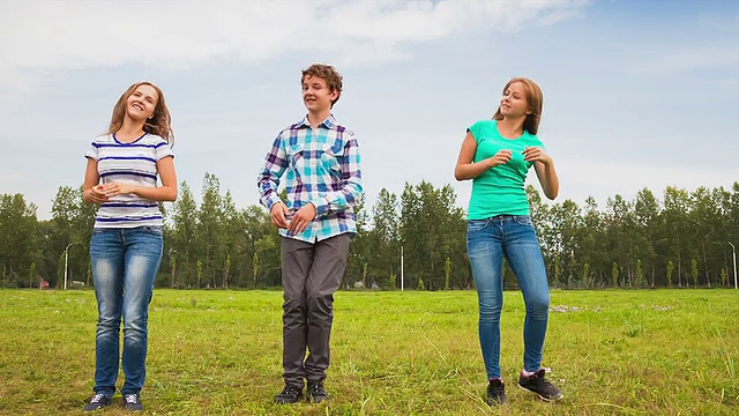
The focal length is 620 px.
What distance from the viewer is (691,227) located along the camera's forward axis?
69.7m

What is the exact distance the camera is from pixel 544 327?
4.32 metres

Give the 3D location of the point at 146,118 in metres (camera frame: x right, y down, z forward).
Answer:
(-1.67, -0.67, 4.62)

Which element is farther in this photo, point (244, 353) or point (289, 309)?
point (244, 353)

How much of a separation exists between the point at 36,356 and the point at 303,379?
13.1 ft

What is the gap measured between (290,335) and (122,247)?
4.42 ft

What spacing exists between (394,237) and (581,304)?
53.0 m

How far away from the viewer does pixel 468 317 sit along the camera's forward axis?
13.9m

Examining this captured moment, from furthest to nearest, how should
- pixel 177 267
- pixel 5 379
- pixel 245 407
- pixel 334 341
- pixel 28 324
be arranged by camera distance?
pixel 177 267 → pixel 28 324 → pixel 334 341 → pixel 5 379 → pixel 245 407

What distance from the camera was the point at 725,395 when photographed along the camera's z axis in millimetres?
4195

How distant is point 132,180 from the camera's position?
14.4ft

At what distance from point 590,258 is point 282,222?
238 feet

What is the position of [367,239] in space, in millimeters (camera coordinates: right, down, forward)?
(-200, 3671, 71250)

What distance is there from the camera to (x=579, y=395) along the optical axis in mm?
4309

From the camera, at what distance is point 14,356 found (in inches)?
262

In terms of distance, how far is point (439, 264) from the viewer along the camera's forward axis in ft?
227

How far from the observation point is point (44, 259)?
241ft

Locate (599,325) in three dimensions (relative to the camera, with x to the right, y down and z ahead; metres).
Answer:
(4.11, 2.09, 11.00)

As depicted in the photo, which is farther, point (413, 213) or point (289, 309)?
point (413, 213)

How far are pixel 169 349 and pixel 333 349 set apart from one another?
195 cm

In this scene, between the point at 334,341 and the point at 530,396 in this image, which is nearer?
the point at 530,396

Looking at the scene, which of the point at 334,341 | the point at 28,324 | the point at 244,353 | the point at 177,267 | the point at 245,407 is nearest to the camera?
the point at 245,407

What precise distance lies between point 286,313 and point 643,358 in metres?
3.85
